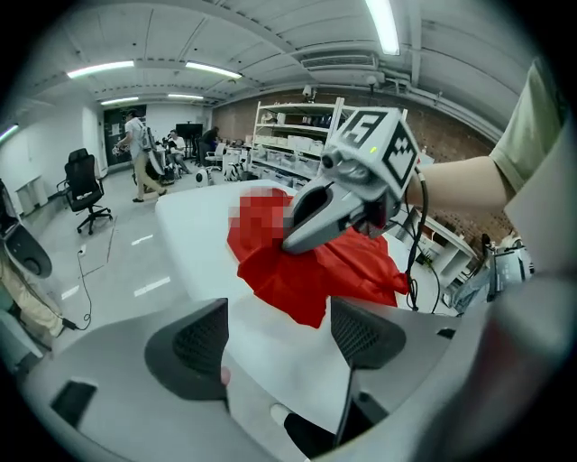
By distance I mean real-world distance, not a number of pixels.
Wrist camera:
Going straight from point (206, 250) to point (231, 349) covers 197 mm.
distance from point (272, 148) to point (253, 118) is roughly 2059 mm
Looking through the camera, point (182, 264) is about 221 mm away.
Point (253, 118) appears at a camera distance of 3559 mm.
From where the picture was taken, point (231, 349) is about 135 mm away.
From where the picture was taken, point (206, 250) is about 263 mm away.
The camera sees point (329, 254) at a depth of 302 mm.
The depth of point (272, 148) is 2780 mm.
